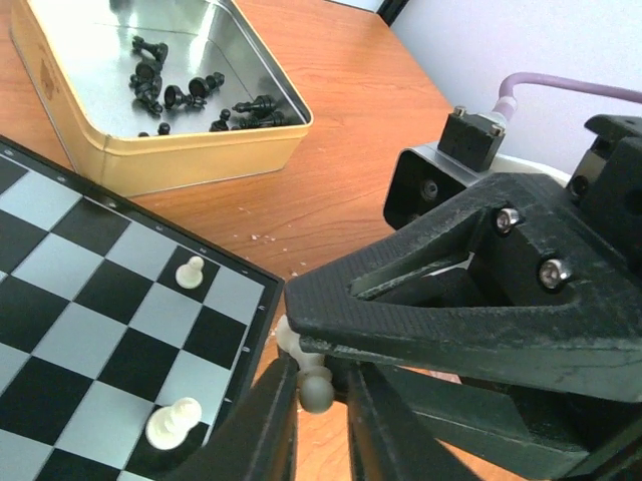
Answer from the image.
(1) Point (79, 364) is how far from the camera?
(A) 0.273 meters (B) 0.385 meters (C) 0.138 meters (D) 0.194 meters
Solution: (D) 0.194 meters
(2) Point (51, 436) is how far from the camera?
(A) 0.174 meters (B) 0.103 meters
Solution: (A) 0.174 meters
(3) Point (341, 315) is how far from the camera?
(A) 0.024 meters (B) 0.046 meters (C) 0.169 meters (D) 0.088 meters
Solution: (D) 0.088 meters
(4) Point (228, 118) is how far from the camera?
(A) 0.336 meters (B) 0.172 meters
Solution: (A) 0.336 meters
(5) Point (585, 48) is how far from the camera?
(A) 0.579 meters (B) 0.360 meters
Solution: (A) 0.579 meters
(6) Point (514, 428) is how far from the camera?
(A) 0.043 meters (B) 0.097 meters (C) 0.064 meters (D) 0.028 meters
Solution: (B) 0.097 meters
